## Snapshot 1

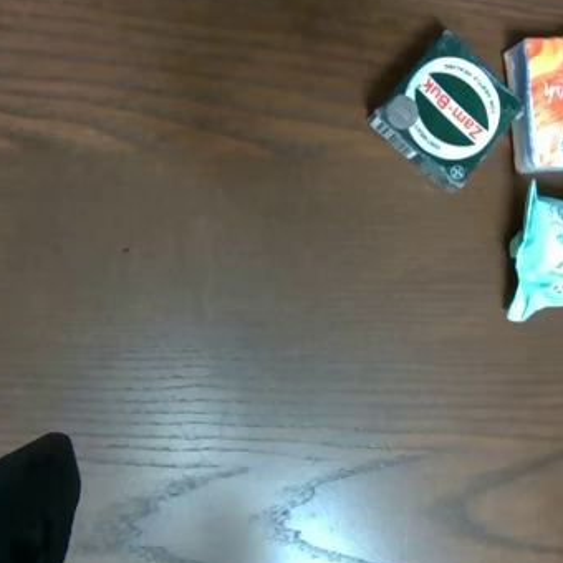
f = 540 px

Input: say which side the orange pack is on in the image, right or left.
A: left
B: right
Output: B: right
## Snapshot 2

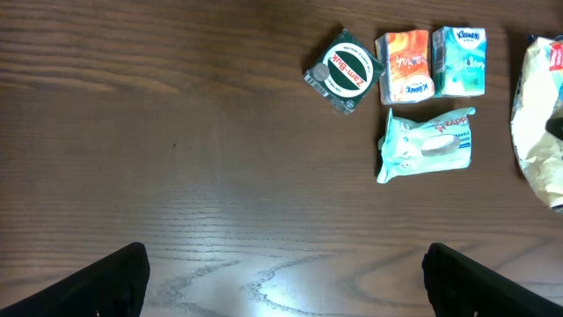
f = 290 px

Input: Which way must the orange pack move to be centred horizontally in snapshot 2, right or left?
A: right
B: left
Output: B: left
